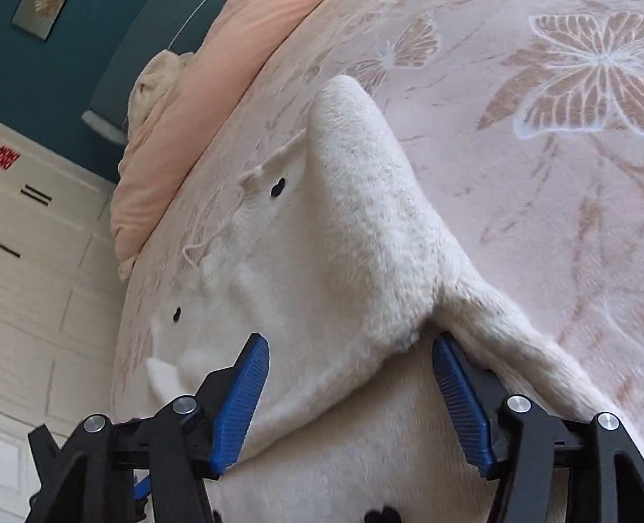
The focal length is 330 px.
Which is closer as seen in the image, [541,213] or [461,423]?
[461,423]

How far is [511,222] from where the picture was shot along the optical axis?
124 millimetres

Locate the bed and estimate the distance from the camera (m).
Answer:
(612,167), 0.091 m

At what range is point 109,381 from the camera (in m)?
1.177

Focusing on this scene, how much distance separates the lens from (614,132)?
0.303ft

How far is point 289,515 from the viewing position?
13.5cm

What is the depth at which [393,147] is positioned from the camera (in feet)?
0.518

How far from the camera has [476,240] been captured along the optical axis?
0.136m

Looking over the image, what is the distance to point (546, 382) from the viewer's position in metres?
0.079

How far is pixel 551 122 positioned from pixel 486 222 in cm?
6.4

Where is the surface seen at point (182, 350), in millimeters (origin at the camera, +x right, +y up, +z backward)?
(-155, -97, -330)

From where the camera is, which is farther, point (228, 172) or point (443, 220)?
point (228, 172)

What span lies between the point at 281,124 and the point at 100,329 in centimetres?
145.3

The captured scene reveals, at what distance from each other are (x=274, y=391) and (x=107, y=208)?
6.913 feet

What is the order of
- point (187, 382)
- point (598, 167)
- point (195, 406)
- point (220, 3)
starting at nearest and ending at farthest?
1. point (195, 406)
2. point (598, 167)
3. point (187, 382)
4. point (220, 3)

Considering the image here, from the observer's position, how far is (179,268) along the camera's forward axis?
1.602 feet

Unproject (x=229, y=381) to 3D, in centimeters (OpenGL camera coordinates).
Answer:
(-2.8, -3.5, -9.0)

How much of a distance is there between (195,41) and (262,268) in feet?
5.078
